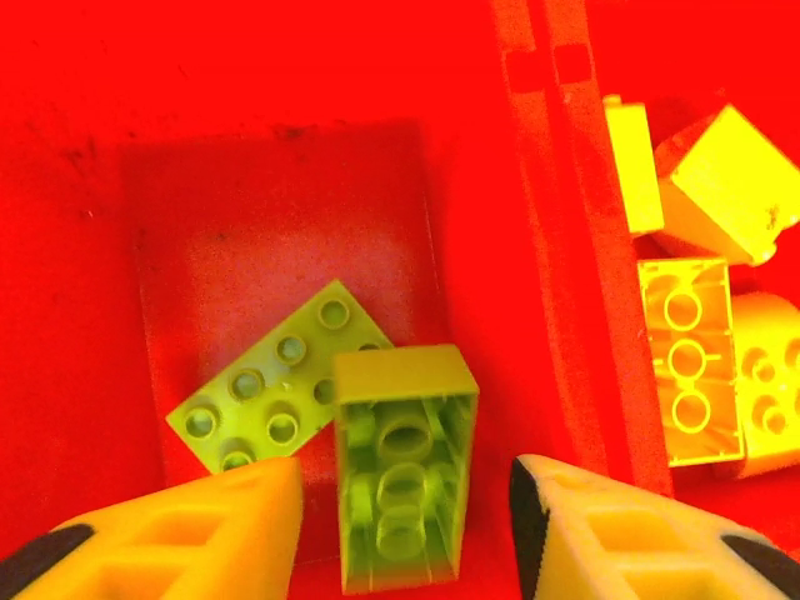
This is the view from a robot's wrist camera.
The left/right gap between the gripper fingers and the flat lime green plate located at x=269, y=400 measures 3.7 centimetres to the left.
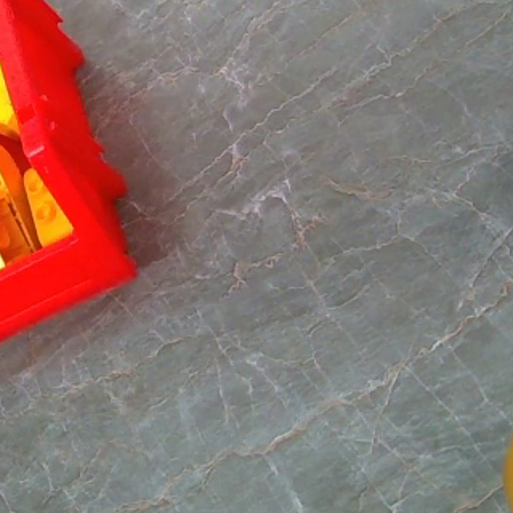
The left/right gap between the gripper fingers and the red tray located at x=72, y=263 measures 4.8 centimetres to the left.
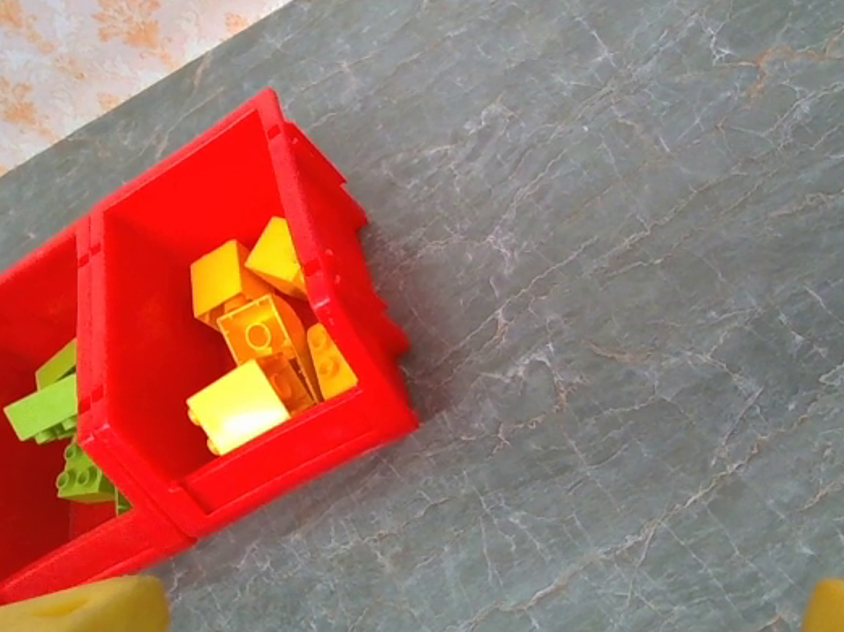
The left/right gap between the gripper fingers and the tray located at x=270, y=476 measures 9.3 centimetres to the left.
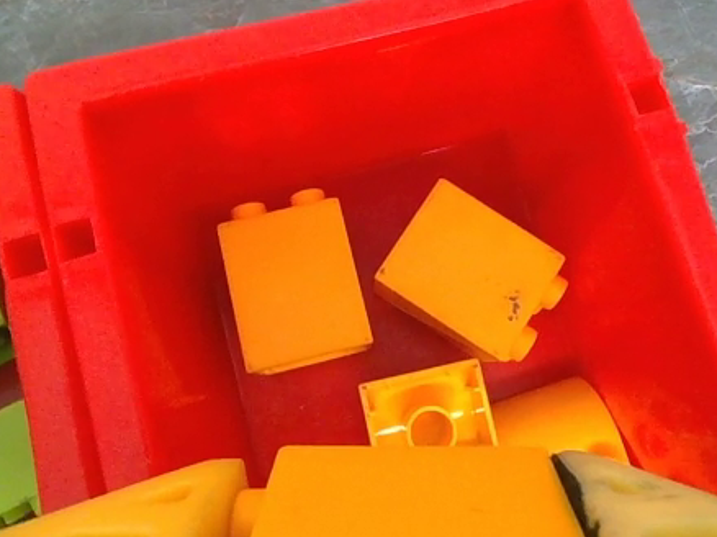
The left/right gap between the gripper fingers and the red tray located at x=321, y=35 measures 1.7 centimetres to the left.
